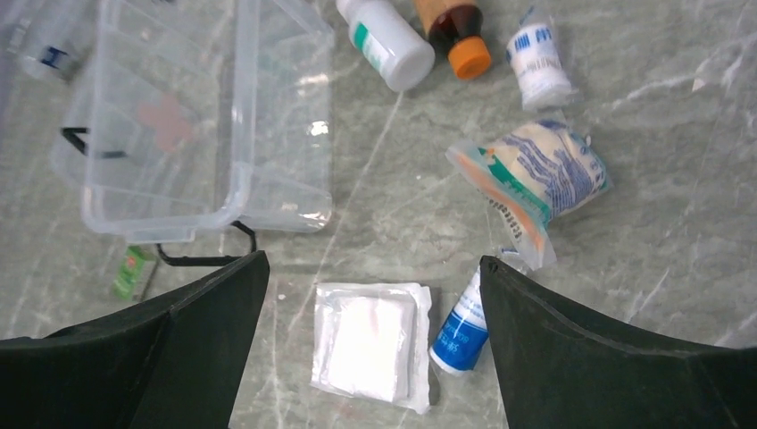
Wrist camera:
<question>How far does the TCP still need to travel forward to reach the level of the bandage packet at (371, 316) (meters)? Format: JSON</question>
<answer>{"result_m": 0.055}</answer>
<question>How far would my fingertips travel in a straight line to get to the brown bottle at (448, 36) (meters)? Format: JSON</question>
<answer>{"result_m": 0.216}</answer>
<question>Distance between end-effector fingertips and the white bottle at (398, 53) (meters)? Format: JSON</question>
<answer>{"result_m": 0.204}</answer>
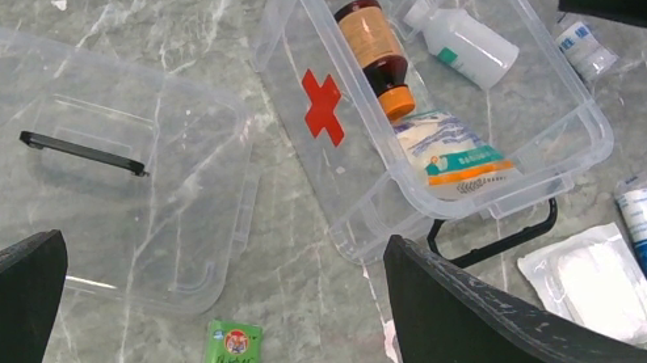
<question>How far does the TCP still need to travel forward to reach the level of the white bottle at (466, 45) (meters)? Format: JSON</question>
<answer>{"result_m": 0.298}</answer>
<question>How far would my fingertips travel in a straight line to get to the brown bottle at (365, 29) (meters)? Format: JSON</question>
<answer>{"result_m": 0.356}</answer>
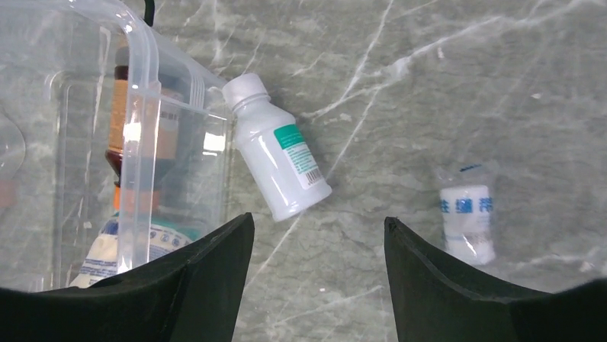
<question>How far does the TCP still need to travel forward to reach the level of the white bottle at (268, 139) (meters)? Format: JSON</question>
<answer>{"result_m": 0.078}</answer>
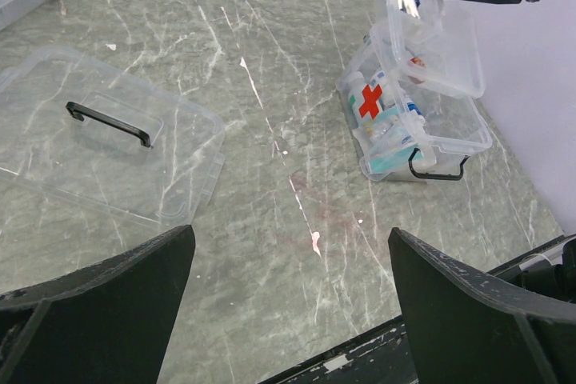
<question>How far does the TCP still need to travel forward to reach the level of the red cross (meters)? Format: JSON</question>
<answer>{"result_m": 0.352}</answer>
